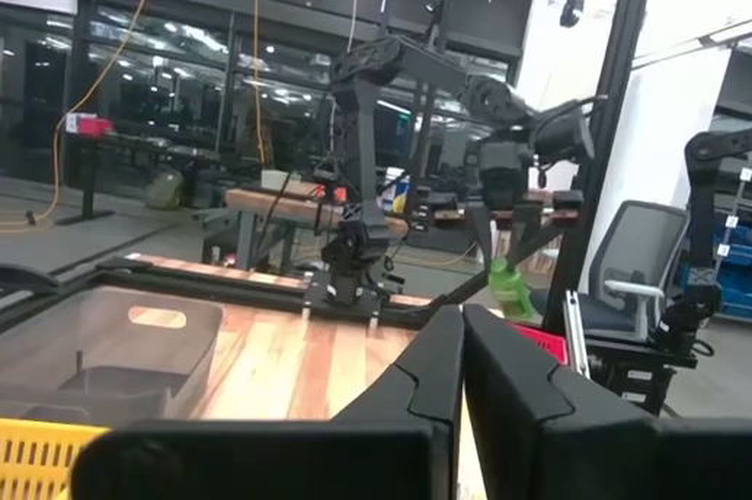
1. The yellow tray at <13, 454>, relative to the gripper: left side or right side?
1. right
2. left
2
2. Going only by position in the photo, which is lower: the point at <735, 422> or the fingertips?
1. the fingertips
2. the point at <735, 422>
2
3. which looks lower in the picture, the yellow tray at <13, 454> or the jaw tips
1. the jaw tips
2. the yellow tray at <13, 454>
2
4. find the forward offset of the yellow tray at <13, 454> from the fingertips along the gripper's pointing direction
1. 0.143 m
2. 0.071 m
1
